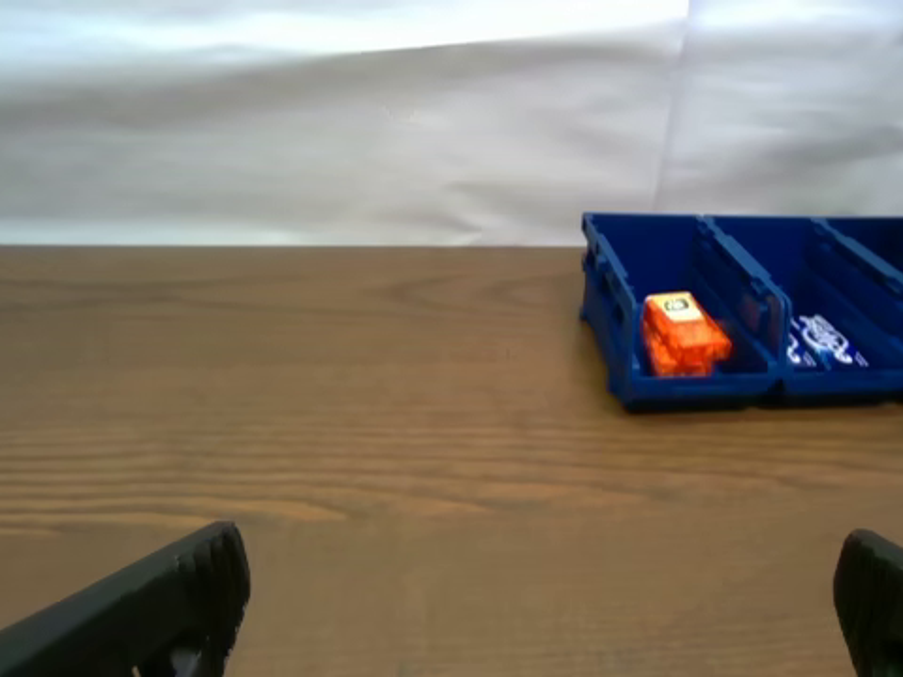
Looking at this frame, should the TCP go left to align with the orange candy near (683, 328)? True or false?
False.
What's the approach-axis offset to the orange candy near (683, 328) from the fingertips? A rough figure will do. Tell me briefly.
Looks like 12 in.
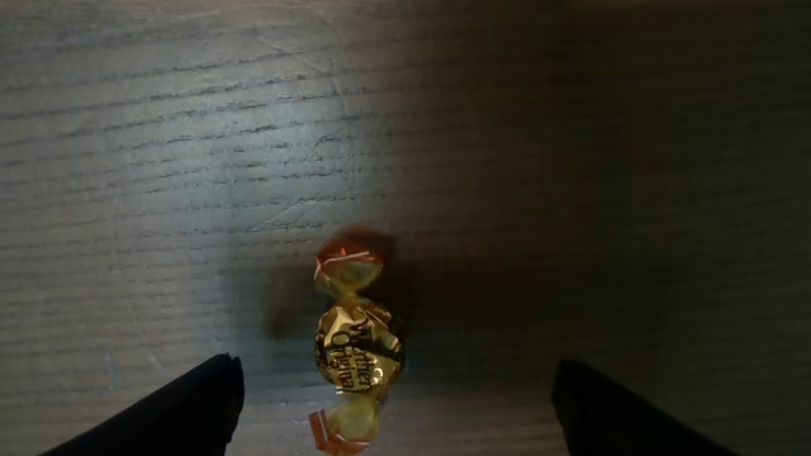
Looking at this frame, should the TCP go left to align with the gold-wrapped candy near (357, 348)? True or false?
True.
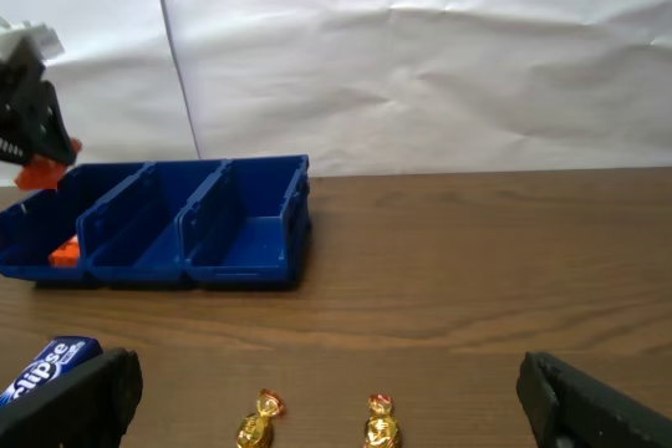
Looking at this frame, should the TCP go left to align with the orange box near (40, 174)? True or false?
True.
